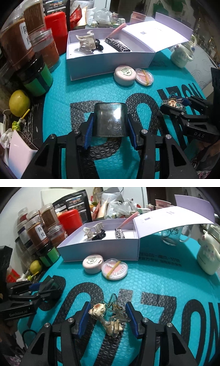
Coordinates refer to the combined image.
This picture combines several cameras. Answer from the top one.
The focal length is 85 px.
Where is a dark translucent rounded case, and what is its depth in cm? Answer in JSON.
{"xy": [110, 121], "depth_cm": 9.6}
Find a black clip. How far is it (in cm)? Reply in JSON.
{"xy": [99, 46], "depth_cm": 23.9}
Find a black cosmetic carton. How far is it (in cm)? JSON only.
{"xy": [118, 45], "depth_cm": 25.3}
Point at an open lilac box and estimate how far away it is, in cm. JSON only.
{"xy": [107, 63], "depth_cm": 17.3}
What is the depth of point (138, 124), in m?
0.089
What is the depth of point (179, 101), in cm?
13.7
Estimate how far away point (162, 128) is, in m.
0.135
